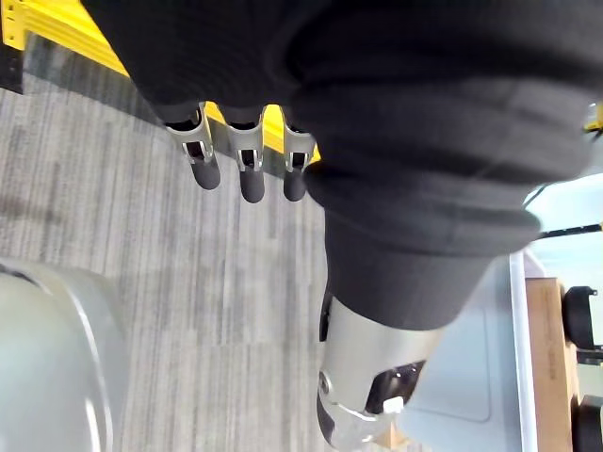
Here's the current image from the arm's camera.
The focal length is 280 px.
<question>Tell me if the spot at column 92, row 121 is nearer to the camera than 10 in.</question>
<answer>No.</answer>
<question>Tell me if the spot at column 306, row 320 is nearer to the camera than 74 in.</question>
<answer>Yes.</answer>
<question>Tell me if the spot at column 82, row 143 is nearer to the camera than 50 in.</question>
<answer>Yes.</answer>
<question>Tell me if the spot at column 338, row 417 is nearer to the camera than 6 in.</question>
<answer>Yes.</answer>
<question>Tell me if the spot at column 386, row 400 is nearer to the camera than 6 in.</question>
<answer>Yes.</answer>
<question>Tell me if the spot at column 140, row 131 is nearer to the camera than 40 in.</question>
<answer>Yes.</answer>
